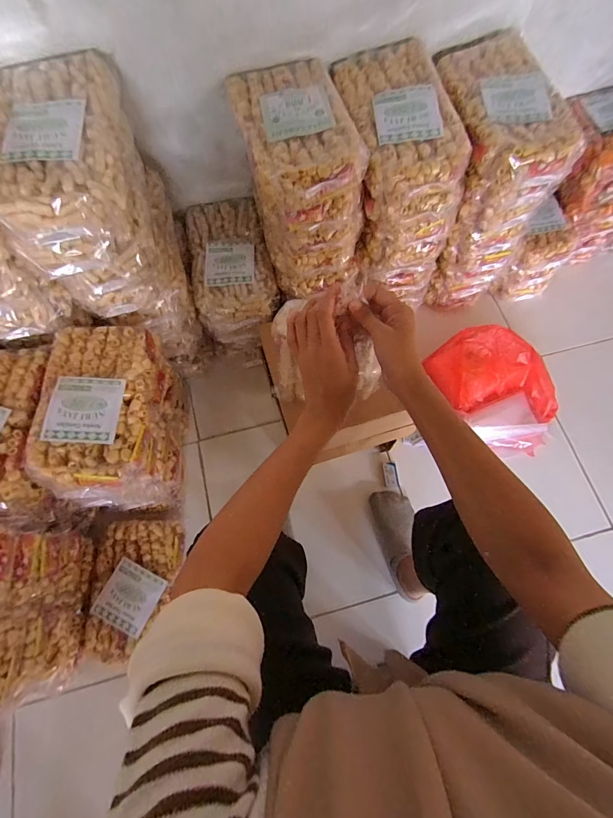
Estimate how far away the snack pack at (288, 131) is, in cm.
56.5
